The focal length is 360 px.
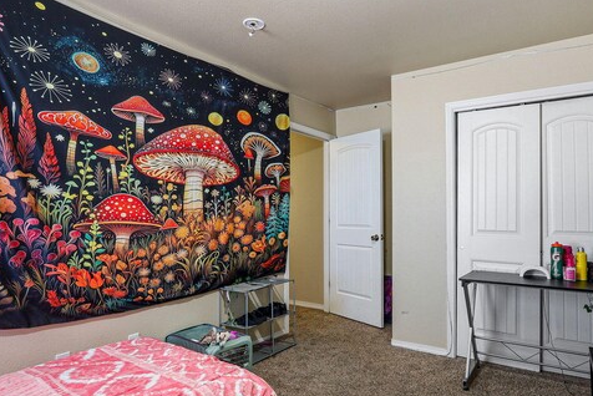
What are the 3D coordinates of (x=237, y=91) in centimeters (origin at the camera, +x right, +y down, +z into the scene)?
(-50, -92, 328)

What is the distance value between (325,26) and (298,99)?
4.91 ft

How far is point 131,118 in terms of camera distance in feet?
8.32

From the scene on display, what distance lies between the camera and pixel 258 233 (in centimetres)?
337

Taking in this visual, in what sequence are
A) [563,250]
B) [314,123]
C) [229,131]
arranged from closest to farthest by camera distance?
[563,250]
[229,131]
[314,123]

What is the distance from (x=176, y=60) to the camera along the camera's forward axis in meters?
2.83

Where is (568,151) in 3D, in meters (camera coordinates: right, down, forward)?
(2.07, -0.36, 2.62)

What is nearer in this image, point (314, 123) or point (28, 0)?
point (28, 0)

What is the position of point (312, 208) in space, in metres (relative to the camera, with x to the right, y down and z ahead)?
(0.22, 0.15, 4.83)

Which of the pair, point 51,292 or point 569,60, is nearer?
point 51,292

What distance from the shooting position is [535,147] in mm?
2745

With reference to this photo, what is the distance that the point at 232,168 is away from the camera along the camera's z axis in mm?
3167

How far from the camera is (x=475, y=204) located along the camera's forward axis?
2995 millimetres

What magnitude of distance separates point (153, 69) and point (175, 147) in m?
0.55

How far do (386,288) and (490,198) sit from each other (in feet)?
5.31

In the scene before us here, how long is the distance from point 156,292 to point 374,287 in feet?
7.43

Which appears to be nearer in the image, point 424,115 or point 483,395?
point 483,395

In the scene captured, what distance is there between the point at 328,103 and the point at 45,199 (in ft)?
10.0

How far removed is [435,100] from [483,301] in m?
1.80

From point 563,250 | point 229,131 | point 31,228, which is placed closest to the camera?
point 31,228

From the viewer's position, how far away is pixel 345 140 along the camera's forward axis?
4276 millimetres

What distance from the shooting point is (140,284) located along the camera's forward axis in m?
2.49

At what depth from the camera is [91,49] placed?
2.39m
